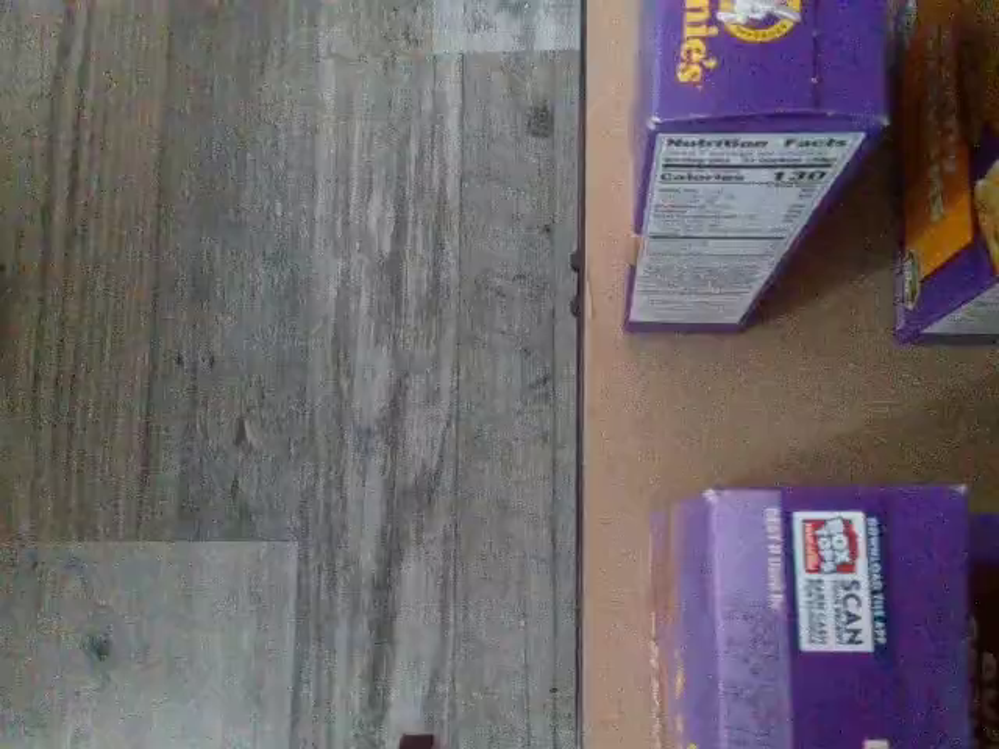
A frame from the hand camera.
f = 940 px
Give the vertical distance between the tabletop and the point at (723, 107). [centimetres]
20.1
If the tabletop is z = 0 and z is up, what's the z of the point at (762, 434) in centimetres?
0.0
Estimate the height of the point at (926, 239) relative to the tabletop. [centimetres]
4.5
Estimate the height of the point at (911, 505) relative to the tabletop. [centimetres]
20.2
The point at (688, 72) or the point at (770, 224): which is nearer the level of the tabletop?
point at (770, 224)
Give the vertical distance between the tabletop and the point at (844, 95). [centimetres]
20.1
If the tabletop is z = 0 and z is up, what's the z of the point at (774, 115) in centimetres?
20.1
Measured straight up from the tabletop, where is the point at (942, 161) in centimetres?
6.2
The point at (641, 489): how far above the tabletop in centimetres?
0.0
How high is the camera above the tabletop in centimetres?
38.2
